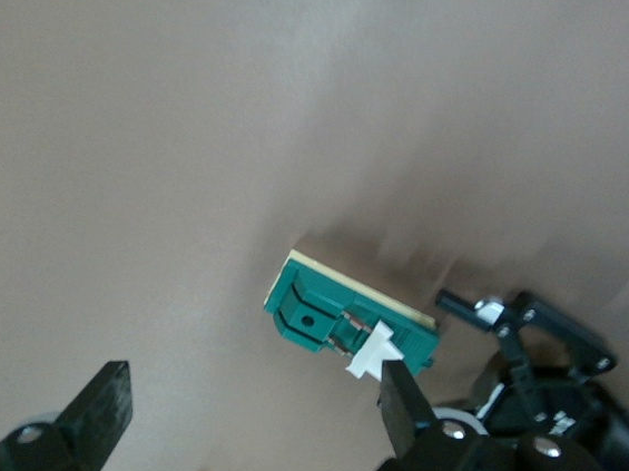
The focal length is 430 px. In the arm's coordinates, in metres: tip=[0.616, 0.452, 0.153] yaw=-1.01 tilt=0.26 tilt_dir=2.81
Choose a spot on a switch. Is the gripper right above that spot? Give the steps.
Switch: pixel (331, 314)
Going straight down, the gripper lands at: (311, 241)
Gap right in the picture ~ 0.019 m
Gap up in the picture ~ -0.033 m
Picture right, in the arm's axes = (cos(yaw), sin(yaw)) = (cos(-1.01), sin(-1.01)) = (0.532, -0.847)
Picture up, in the arm's axes = (-sin(yaw), cos(yaw)) = (0.847, 0.532)
Move = gap right * picture right + gap up * picture up = 0.019 * (0.532, -0.847) + (-0.033) * (0.847, 0.532) = (-0.018, -0.034) m
Goal = tip + move = (0.616, 0.452) + (-0.018, -0.034) = (0.598, 0.418) m
Distance to move = sqrt((-0.018)**2 + (-0.034)**2) = 0.038 m
Lined up (within 0.02 m)? 0.038 >= 0.02, so no
